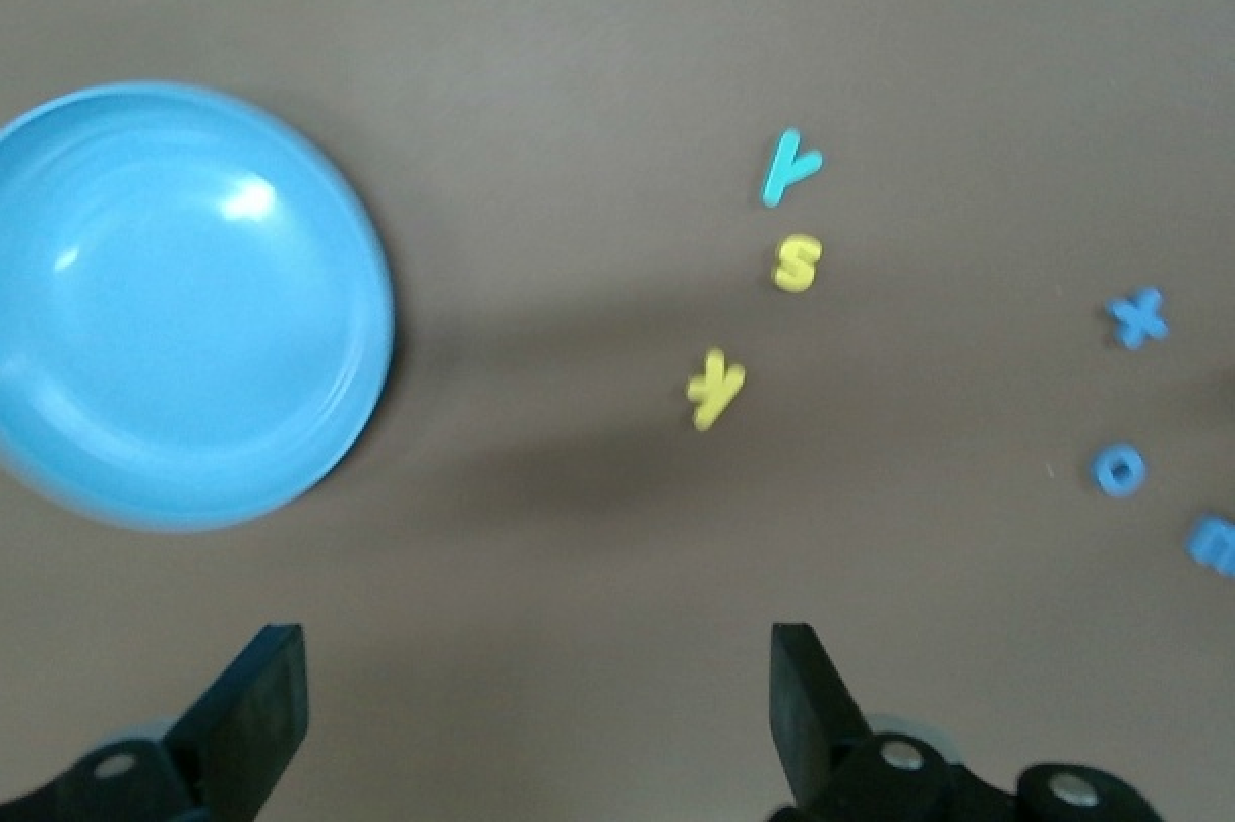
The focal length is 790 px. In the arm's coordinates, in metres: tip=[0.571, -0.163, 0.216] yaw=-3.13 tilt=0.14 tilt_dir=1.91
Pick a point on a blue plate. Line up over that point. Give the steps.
Blue plate: pixel (165, 304)
Where the gripper would land: (547, 368)
Gap right in the picture ≈ -0.176 m
Gap up in the picture ≈ 0.038 m
Picture right, in the arm's axes = (cos(yaw), sin(yaw)) = (cos(-3.13), sin(-3.13)) = (-1.000, -0.012)
Picture up, in the arm's axes = (-sin(yaw), cos(yaw)) = (0.012, -1.000)
Move = gap right * picture right + gap up * picture up = -0.176 * (-1.000, -0.012) + 0.038 * (0.012, -1.000) = (0.176, -0.036) m
Goal = tip + move = (0.571, -0.163) + (0.176, -0.036) = (0.747, -0.199) m
Distance to move = sqrt(0.176^2 + (-0.036)^2) = 0.180 m
Lined up to begin with (within 0.02 m)? 0.180 >= 0.02, so no
